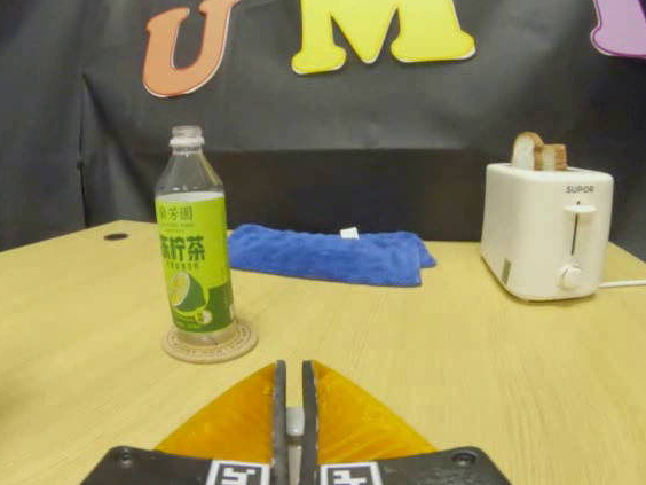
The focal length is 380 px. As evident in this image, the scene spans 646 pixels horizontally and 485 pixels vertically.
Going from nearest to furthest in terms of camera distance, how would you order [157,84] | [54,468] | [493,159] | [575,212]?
[54,468], [575,212], [493,159], [157,84]

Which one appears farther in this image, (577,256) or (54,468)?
(577,256)

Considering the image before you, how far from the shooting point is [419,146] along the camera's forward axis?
0.646 m

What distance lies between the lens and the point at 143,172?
958 millimetres

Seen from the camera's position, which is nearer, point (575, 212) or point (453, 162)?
point (575, 212)

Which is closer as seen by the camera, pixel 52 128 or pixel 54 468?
pixel 54 468

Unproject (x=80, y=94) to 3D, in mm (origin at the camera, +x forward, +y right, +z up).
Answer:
(1017, -831, 582)

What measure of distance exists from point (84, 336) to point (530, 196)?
1.647ft

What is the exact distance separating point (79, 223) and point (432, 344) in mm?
1194

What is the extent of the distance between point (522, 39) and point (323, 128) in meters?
0.436

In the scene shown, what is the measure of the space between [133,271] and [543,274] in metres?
0.567

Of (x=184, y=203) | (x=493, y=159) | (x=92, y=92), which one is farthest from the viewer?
(x=92, y=92)

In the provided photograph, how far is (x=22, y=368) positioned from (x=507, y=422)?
38.6cm

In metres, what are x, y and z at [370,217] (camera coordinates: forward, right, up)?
(0.733, 0.094, 0.056)

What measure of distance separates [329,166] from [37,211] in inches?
37.00

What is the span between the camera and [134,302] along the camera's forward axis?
1.340 feet

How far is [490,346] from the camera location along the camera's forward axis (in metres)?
0.303

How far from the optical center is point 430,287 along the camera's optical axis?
1.515 feet

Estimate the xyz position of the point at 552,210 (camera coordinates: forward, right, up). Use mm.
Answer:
(359, 254, 37)

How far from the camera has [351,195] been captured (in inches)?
28.96

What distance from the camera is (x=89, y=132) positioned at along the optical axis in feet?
3.383

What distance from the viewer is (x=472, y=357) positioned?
29.1 cm

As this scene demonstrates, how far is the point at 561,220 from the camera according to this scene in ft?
1.166
